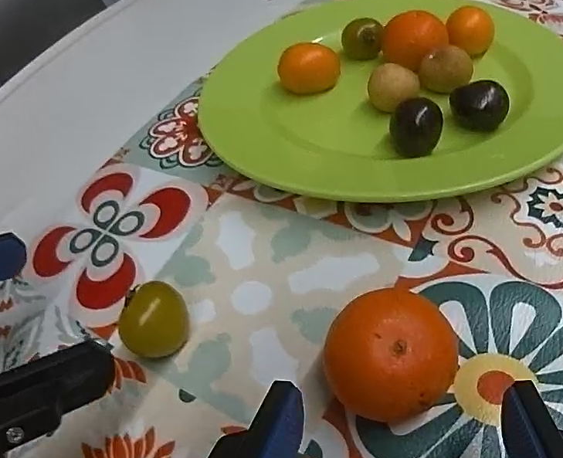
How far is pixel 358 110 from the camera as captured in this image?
0.247m

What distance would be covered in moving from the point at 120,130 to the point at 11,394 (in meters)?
0.231

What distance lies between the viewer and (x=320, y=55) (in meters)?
0.252

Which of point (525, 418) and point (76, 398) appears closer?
point (525, 418)

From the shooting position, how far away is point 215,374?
0.169 meters

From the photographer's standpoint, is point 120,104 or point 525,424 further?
point 120,104

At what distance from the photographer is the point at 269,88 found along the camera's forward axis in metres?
0.275

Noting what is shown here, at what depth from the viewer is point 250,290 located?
0.190 metres

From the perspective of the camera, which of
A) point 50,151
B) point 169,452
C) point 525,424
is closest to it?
point 525,424

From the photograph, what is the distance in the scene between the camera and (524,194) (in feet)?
0.621

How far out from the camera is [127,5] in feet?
1.725

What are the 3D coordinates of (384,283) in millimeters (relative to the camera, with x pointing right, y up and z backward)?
(39, -21, -178)

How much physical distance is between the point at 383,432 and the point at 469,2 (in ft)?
0.946

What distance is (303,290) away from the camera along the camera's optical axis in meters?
0.184

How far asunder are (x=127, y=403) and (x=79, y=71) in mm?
350

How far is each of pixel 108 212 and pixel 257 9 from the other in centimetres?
25.0

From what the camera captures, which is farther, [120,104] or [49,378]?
[120,104]

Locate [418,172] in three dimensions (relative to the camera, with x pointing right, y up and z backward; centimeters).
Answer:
(5.6, 2.4, -19.1)

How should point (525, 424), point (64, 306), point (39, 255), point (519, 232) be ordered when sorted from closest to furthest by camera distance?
1. point (525, 424)
2. point (519, 232)
3. point (64, 306)
4. point (39, 255)

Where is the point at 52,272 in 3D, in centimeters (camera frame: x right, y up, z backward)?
(-12.3, -2.0, -23.0)

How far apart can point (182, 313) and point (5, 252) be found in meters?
0.082

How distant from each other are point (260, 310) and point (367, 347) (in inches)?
2.52

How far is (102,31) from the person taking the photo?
48.3 cm
